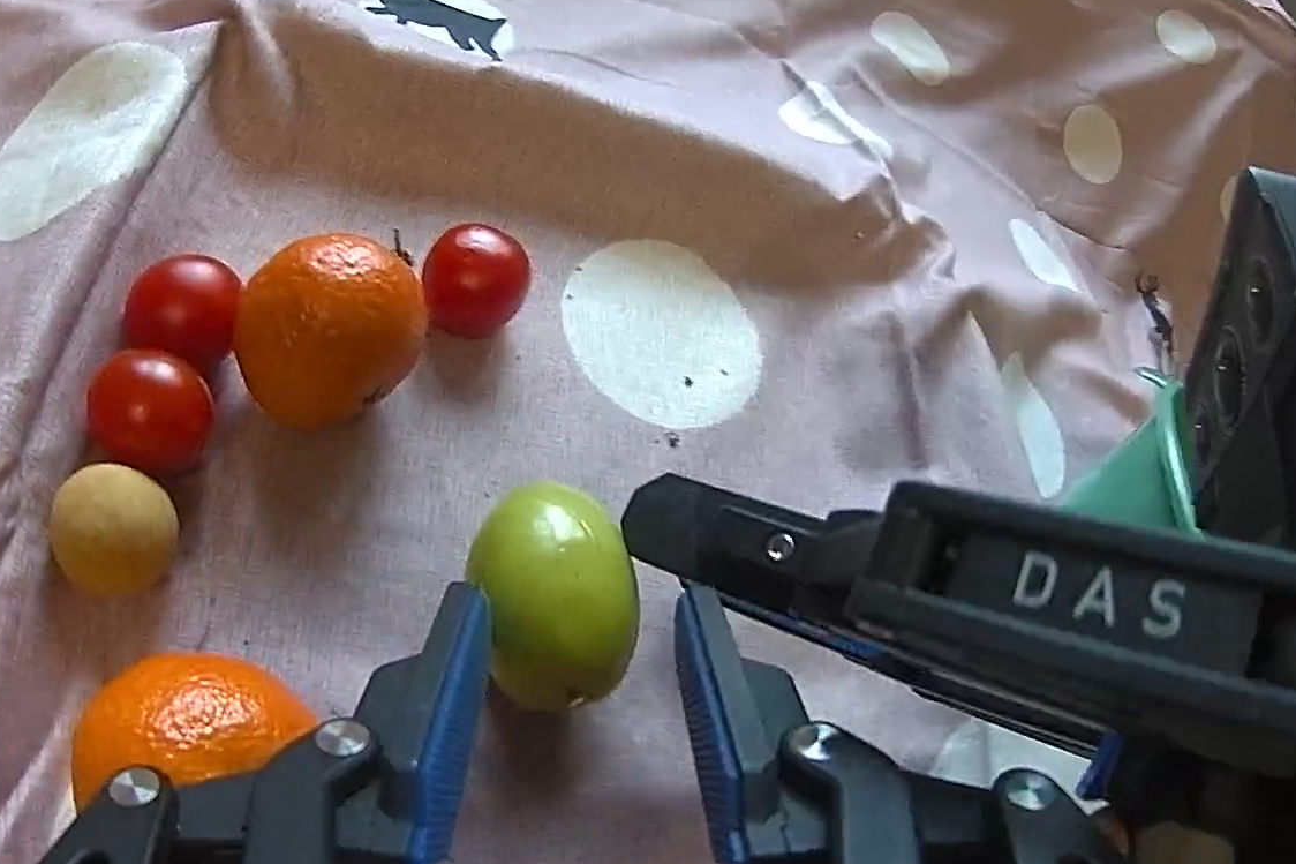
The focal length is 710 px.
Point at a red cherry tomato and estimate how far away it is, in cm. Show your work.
Pixel: (474, 276)
Edge pixels: (461, 335), (488, 226)
Apparent size = √((488 - 461)² + (335 - 226)²) = 112 px
True size ≈ 2.8 cm
Depth = focal length · true size / apparent size = 710 · 2.8 / 112 = 17.7 cm
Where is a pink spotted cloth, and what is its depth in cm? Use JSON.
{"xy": [838, 140], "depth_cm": 28.2}
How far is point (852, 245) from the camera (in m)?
0.25
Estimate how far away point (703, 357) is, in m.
0.21
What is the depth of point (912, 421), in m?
0.22
